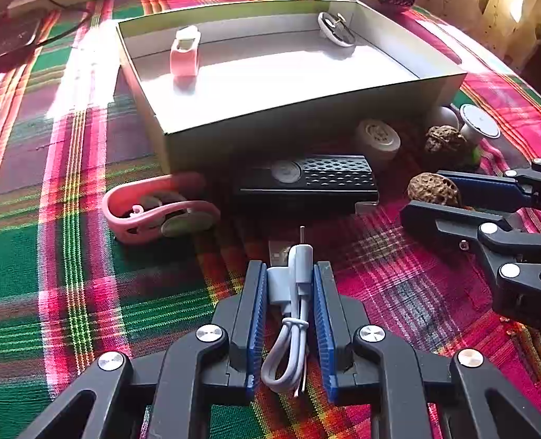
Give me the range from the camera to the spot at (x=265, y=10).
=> 0.239 meters
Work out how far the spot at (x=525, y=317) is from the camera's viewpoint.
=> 0.084 meters
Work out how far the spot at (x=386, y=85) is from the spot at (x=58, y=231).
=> 0.193 meters
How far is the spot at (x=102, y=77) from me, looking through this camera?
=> 0.200 meters
